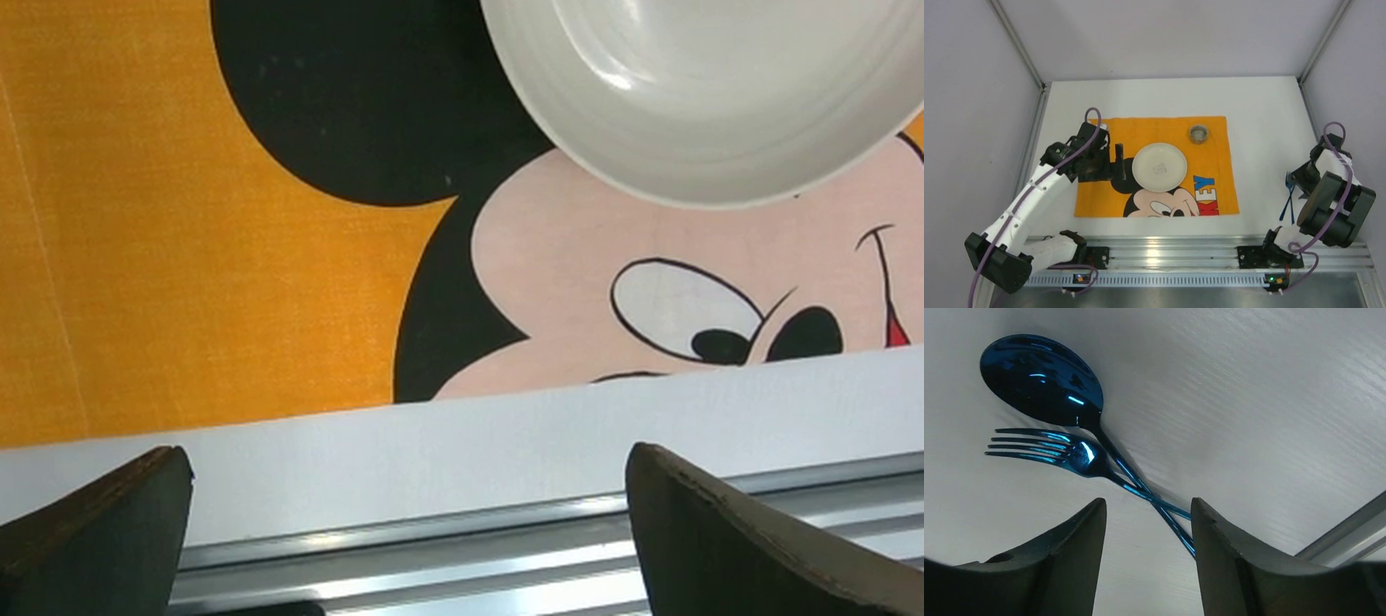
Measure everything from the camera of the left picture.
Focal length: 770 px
### how much distance between gripper fingers and the plate @ (733, 31)
My estimate: 22.8 cm.

